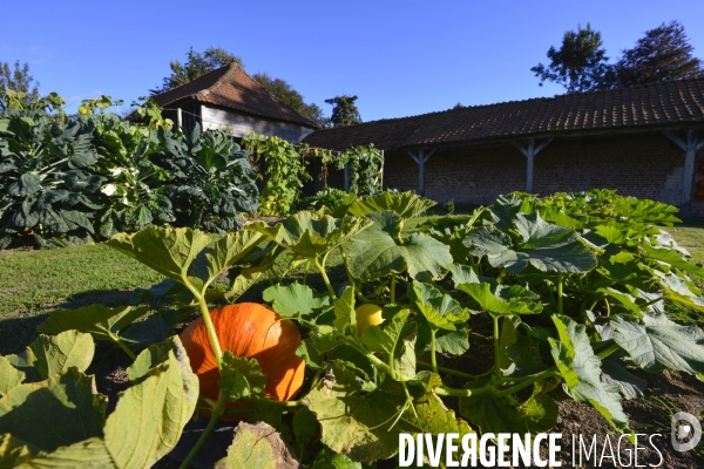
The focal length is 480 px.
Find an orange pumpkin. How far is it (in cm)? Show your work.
Pixel: (248, 344)
Opposite edges: (181, 333), (304, 361)
Size in pixels = √((304 - 181)² + (361 - 333)²) = 126 px
Real size ≈ 35.6 cm
Depth = focal length × real size / size in pixels = 480 × 35.6 / 126 = 135.6 cm
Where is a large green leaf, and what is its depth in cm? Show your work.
Pixel: (534, 247)
Opposite edges: (465, 239), (594, 255)
Size in pixels = √((594 - 465)² + (255 - 239)²) = 130 px
Real size ≈ 38.4 cm
Depth = focal length × real size / size in pixels = 480 × 38.4 / 130 = 141.8 cm
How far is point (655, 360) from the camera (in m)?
1.331
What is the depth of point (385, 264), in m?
1.350
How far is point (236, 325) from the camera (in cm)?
135.3
